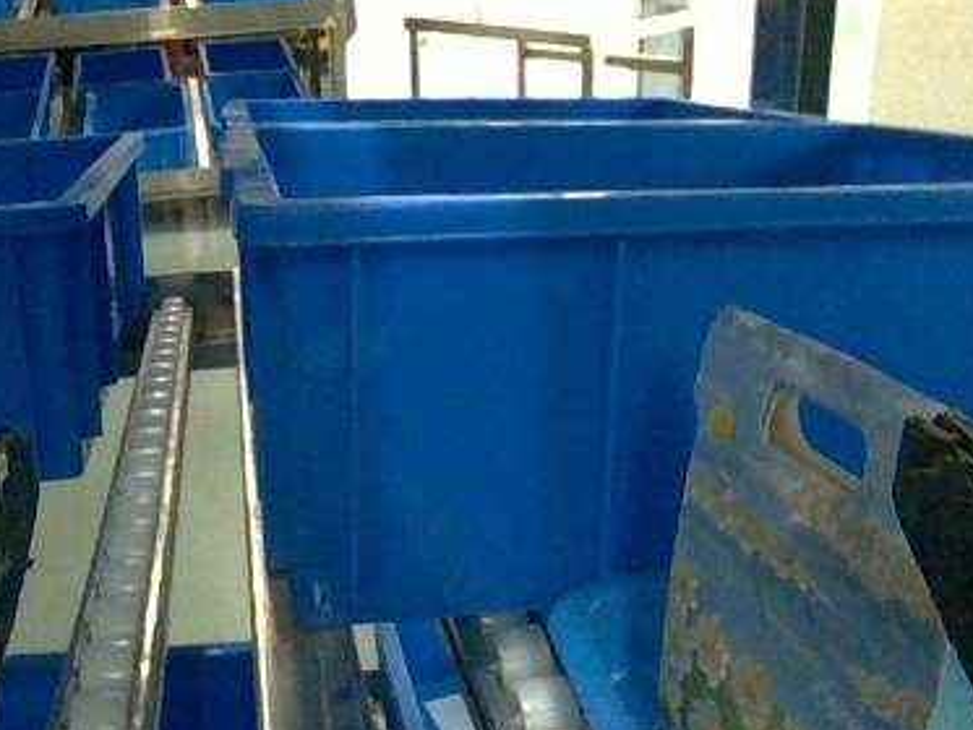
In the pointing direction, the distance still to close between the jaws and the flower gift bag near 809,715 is one hundred millimetres.
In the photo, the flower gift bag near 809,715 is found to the right of the gripper.
